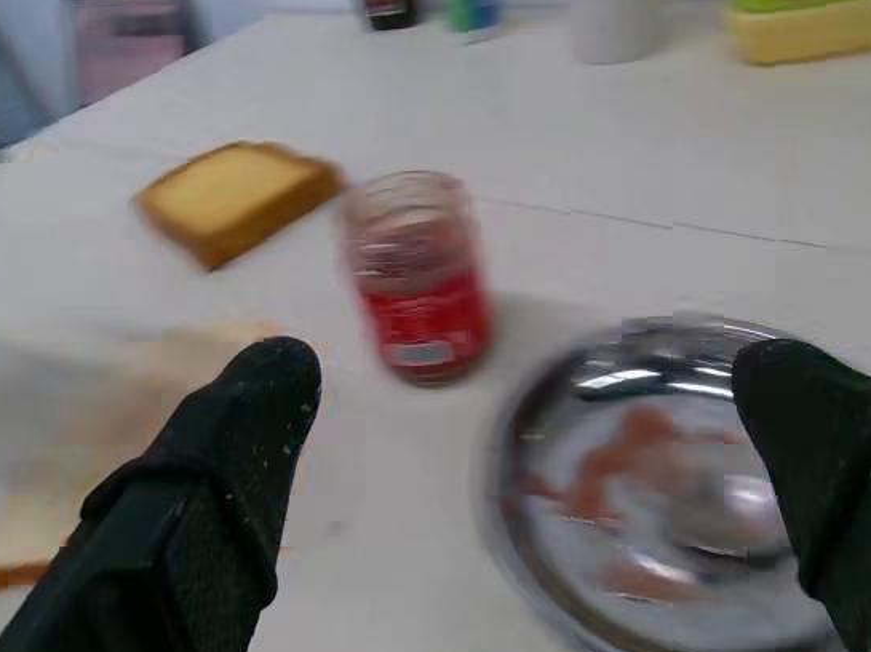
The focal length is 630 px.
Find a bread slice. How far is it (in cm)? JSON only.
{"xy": [238, 192], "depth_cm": 42.4}
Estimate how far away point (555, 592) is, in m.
0.199
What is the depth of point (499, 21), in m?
0.633
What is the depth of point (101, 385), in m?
0.317
